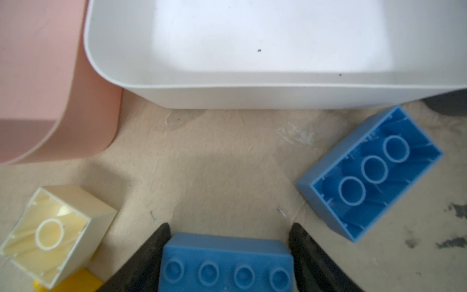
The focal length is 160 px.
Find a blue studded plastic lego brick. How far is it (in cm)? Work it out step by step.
Location: (206, 263)
Endpoints: (161, 262), (293, 262)
Size in pixels = 293 − 161 = 132 px
Physical size ≈ 6.2 cm
Depth = focal length × physical size / size in pixels = 160 × 6.2 / 132 = 7.5 cm
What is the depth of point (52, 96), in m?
0.11
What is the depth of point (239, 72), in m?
0.11
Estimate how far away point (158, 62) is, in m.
0.11
